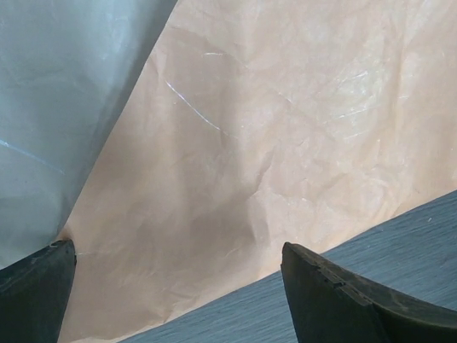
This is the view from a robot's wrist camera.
### How should I move, left or right, to get my gripper in line with the paper @ <319, 111>?
right

